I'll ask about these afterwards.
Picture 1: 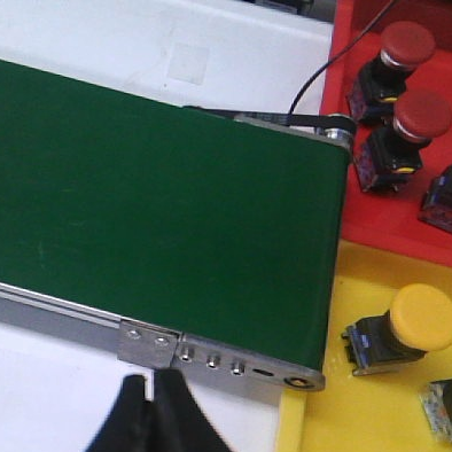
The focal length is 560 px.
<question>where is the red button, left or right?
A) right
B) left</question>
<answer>A) right</answer>
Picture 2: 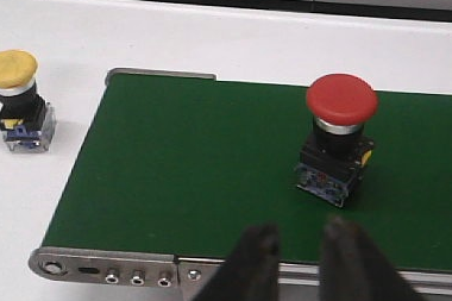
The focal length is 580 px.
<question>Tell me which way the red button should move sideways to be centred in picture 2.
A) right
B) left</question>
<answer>B) left</answer>
